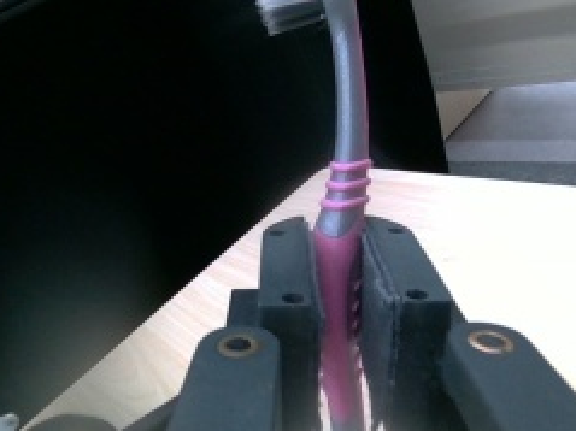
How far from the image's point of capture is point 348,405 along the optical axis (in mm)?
95

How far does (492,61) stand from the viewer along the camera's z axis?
148.4cm

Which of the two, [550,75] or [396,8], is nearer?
[396,8]

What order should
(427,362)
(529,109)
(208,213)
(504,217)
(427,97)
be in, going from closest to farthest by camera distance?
1. (427,362)
2. (504,217)
3. (427,97)
4. (208,213)
5. (529,109)

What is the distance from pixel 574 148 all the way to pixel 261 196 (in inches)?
36.64

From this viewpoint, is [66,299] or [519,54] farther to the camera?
[519,54]

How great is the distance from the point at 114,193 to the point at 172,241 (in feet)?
0.70

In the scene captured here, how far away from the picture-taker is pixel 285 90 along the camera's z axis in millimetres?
1615

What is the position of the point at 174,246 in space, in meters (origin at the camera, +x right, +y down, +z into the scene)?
(-0.315, 0.088, 1.461)

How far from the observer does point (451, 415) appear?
0.07 m

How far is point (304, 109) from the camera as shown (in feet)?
5.49

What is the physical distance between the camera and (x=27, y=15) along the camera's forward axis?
116.6cm

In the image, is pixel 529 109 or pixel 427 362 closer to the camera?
pixel 427 362

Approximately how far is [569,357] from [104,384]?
408 millimetres

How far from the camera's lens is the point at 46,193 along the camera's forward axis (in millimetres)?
1237

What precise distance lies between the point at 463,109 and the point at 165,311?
1696 mm

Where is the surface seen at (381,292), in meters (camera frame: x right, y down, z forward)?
(0.015, 0.012, 0.081)

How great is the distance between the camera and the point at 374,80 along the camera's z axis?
130.5cm

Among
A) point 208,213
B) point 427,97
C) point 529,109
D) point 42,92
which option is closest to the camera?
point 42,92

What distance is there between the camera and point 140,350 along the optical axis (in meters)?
0.53

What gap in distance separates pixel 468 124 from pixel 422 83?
692 mm

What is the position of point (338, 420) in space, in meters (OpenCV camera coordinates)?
(0.009, 0.038, 0.095)

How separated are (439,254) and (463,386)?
0.40 meters
